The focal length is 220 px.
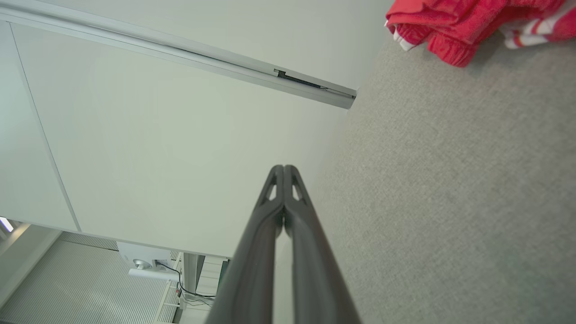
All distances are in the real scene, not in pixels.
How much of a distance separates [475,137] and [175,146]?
2.705 ft

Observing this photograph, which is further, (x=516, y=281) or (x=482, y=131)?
(x=482, y=131)

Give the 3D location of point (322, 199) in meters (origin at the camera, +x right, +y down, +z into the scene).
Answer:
(0.067, 0.074, 0.400)

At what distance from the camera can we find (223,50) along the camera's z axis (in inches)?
23.52

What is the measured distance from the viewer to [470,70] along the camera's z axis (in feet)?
0.53

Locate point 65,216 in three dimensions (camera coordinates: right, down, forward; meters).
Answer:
(-1.048, 0.279, 1.004)

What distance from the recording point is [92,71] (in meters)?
0.64

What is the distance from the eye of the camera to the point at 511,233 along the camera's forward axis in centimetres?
11.6

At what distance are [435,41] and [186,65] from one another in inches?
25.06

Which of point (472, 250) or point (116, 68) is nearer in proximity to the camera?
point (472, 250)

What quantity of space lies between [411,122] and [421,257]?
0.12 meters

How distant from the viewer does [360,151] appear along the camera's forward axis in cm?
30.0

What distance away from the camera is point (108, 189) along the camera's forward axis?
903 millimetres

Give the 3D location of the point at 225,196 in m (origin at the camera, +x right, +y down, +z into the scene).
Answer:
(-0.256, 0.164, 0.930)

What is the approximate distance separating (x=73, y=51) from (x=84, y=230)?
34.44 inches

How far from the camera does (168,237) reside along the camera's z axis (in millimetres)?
1099

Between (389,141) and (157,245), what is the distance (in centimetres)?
127.3

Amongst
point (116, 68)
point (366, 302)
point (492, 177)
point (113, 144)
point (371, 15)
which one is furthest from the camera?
point (113, 144)

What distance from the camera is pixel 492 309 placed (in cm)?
11.7

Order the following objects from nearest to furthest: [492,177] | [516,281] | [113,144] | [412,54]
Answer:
[516,281], [492,177], [412,54], [113,144]

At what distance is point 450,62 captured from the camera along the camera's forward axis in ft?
0.49

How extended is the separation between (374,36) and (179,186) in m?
0.86

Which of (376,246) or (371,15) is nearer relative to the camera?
(376,246)
